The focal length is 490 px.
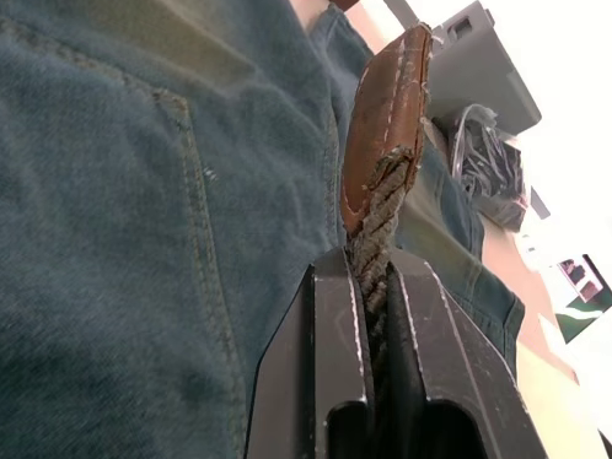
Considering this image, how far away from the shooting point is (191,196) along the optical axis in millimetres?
188

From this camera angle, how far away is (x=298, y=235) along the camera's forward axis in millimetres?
232

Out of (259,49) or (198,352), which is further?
(259,49)

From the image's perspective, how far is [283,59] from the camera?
30.1 cm

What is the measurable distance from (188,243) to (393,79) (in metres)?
0.109

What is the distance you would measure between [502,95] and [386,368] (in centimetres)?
55.3

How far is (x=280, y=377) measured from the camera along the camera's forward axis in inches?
2.48

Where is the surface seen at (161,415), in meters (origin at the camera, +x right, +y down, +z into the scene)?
(-0.040, 0.051, 0.134)

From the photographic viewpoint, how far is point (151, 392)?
5.32 inches

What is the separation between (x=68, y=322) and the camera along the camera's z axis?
0.411 feet

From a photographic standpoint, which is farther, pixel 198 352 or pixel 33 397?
pixel 198 352

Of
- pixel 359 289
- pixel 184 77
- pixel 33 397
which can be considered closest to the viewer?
pixel 359 289

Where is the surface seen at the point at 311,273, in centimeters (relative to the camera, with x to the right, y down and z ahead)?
(0.1, 0.7, 7.7)

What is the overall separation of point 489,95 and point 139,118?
0.467m

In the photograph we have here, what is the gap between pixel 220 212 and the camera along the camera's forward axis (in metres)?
0.198

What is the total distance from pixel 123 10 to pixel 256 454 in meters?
0.208

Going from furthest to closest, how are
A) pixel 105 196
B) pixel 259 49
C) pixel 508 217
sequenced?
pixel 508 217 > pixel 259 49 > pixel 105 196

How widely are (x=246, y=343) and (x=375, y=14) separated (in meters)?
0.495

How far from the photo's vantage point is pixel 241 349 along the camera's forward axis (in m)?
0.172

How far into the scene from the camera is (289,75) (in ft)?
0.979

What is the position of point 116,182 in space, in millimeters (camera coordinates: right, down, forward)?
(-62, -16, 162)

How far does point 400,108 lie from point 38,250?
3.96 inches

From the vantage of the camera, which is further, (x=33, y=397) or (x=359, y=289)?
(x=33, y=397)
